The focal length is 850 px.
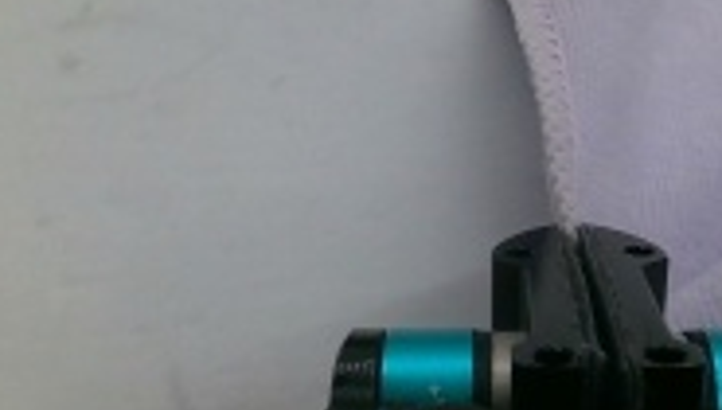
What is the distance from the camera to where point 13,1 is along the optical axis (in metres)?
0.153

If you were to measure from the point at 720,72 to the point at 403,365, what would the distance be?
10.0 cm

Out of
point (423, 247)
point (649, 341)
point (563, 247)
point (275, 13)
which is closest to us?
point (649, 341)

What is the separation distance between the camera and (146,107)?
13.9 centimetres

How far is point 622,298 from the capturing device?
0.087 meters

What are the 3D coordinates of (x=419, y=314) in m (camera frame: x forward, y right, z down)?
(0.112, 0.008, 0.015)

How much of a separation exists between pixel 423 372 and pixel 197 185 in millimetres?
59

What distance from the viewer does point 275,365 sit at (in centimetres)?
11.4

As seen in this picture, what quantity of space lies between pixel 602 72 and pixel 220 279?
74mm

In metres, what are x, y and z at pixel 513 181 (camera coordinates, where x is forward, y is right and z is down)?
(0.127, 0.023, -0.004)

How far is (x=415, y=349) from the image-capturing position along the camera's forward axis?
85mm

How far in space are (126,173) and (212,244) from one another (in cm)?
1.8

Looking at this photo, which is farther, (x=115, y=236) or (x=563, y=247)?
(x=115, y=236)

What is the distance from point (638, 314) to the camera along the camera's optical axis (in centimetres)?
8.4

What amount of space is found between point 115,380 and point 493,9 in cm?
8.5

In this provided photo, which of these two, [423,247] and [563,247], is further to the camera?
[423,247]

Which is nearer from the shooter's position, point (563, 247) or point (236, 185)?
point (563, 247)

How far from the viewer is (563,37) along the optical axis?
0.146m

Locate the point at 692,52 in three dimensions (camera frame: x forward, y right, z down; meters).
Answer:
(0.154, 0.062, -0.029)

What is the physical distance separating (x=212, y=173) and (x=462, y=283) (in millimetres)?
42

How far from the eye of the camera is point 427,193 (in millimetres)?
128

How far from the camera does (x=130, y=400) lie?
0.113m

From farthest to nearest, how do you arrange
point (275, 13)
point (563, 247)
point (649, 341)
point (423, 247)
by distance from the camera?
point (275, 13) > point (423, 247) > point (563, 247) > point (649, 341)
